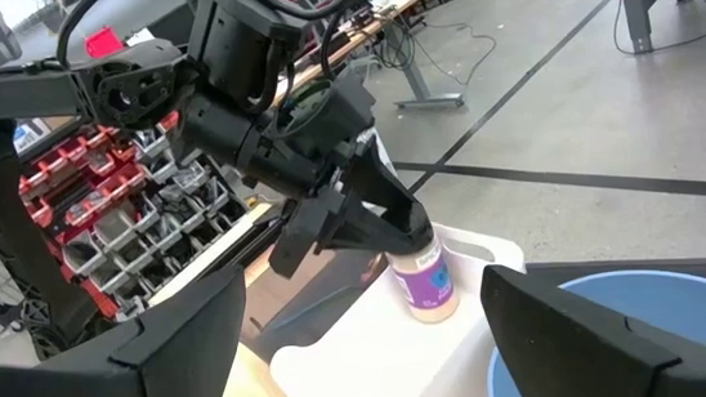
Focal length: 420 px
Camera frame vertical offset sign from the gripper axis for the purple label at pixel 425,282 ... Down.
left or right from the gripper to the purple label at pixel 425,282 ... Right.
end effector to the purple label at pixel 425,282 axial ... 22.7 cm.
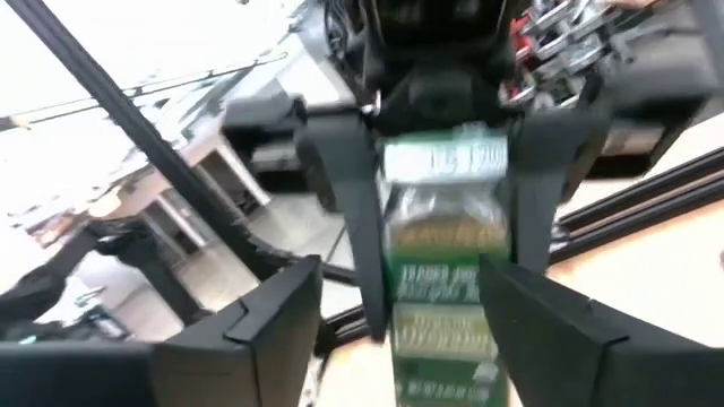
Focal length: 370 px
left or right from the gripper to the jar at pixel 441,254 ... Right.
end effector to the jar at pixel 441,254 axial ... 1.0 cm.
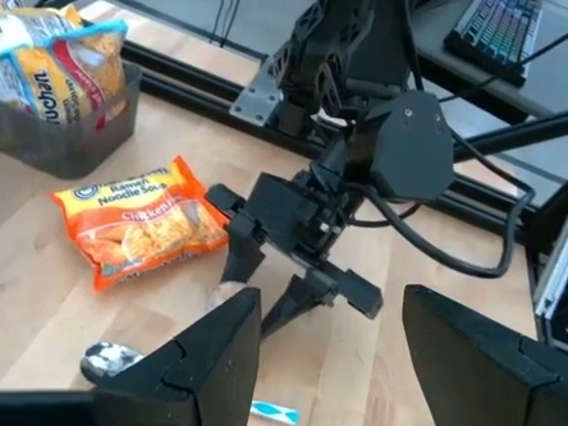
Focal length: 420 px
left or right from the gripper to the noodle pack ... Left.
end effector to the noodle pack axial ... 26.6 cm.
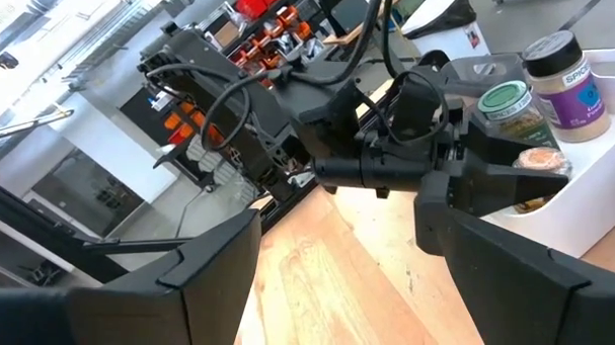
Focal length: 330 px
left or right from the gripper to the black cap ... Right.
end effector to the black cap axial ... 22.3 cm.
